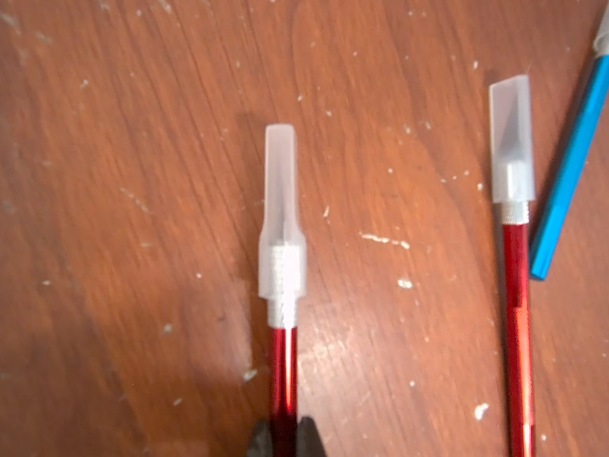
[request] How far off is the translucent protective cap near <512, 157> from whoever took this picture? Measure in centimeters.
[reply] 12.5 centimeters.
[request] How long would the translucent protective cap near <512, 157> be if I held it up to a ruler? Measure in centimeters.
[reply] 4.5 centimeters.
